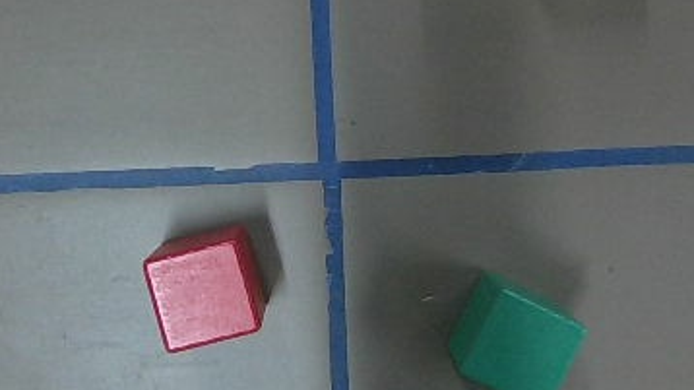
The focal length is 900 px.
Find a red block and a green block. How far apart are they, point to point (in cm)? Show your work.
Red block: pixel (202, 278), depth ≈ 43.9 cm
Green block: pixel (516, 342), depth ≈ 44.7 cm
Difference in the image plane ≈ 15.8 cm
Depth difference = 44.7 - 43.9 = 0.8 cm
Straight-line distance = sqrt(difference in the image plane^2 + depth difference^2) = sqrt(15.8^2 + 0.8^2) = 15.8 cm
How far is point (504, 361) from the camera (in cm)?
44.8
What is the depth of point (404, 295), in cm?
49.4
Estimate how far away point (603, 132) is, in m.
0.488
